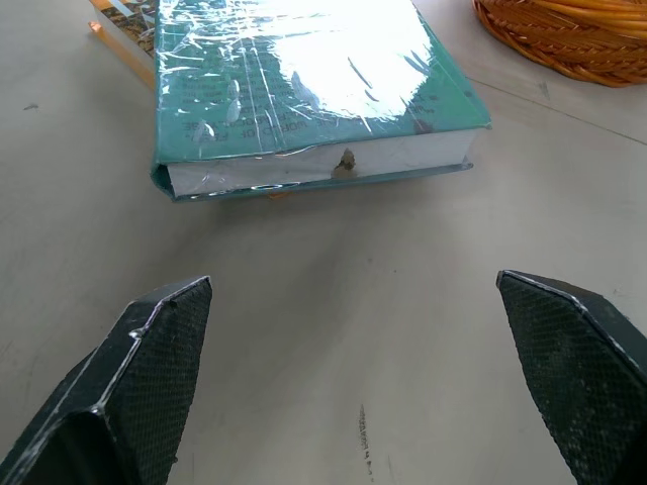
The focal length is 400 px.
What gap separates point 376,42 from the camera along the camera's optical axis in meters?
0.223

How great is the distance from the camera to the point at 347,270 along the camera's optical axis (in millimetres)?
193

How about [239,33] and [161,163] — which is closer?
[161,163]

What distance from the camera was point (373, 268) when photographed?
19.4 cm

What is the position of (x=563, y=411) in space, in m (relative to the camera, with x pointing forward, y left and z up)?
(0.075, -0.046, -0.032)

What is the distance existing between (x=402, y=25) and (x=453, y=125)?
9.1 cm

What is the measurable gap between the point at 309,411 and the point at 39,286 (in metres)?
0.137

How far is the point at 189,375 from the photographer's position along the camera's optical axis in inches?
3.33

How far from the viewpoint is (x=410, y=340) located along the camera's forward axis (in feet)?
0.567

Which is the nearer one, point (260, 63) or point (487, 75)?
point (260, 63)

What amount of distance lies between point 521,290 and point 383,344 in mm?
89

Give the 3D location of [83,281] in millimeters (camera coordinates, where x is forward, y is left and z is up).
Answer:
(186, 110, -18)

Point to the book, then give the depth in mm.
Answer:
(304, 91), 191 mm

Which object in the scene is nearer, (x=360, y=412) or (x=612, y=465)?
(x=612, y=465)

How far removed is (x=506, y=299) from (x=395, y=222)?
0.116 m

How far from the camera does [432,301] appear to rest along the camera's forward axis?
18.4 centimetres

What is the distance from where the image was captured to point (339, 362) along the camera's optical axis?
0.167 meters

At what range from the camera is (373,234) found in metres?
0.206
